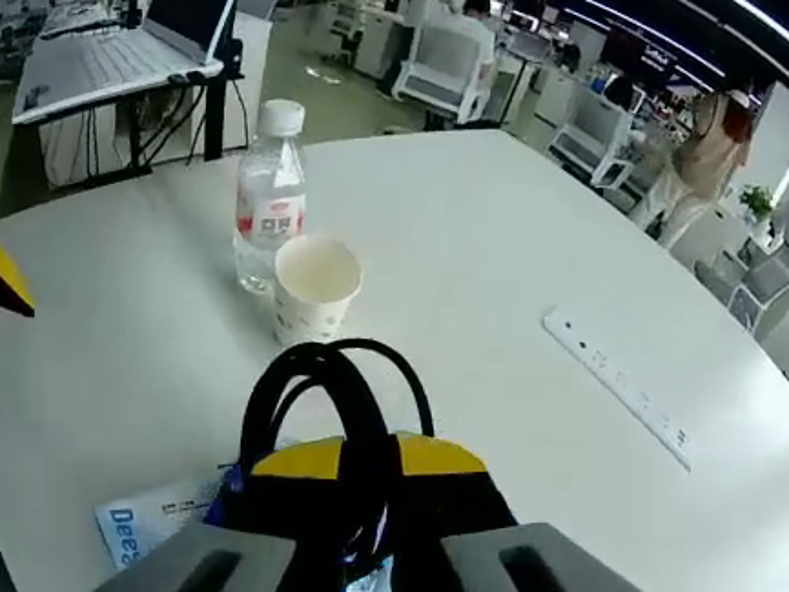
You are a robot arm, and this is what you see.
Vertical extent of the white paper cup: 3.1 inches
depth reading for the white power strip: 16.8 inches
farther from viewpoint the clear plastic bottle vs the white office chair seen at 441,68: the white office chair
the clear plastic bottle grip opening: 2.2 inches
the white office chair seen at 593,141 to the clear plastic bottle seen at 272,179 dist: 101.3 inches
